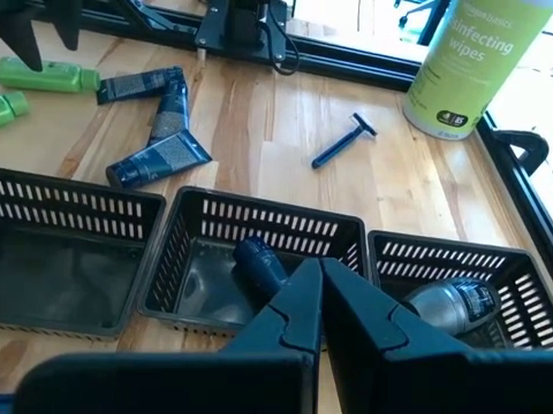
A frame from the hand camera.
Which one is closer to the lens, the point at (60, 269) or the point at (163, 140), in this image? point at (60, 269)
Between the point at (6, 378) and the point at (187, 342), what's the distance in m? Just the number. 0.112
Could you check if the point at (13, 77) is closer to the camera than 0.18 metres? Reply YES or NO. NO
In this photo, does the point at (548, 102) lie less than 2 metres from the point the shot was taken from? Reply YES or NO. NO
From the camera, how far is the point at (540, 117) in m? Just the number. 2.430
